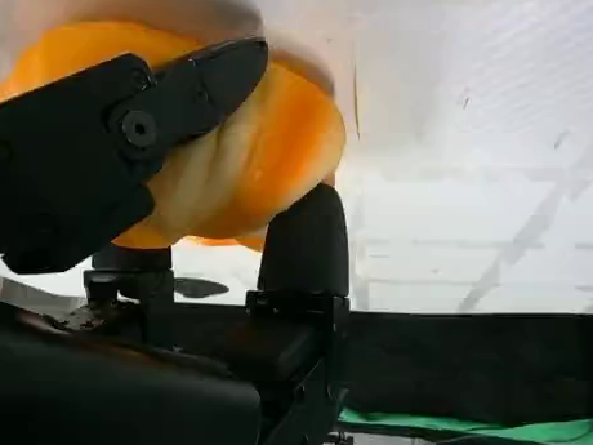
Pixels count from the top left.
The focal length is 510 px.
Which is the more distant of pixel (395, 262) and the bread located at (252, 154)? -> pixel (395, 262)
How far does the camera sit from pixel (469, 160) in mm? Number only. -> 195
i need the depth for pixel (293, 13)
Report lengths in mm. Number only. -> 131
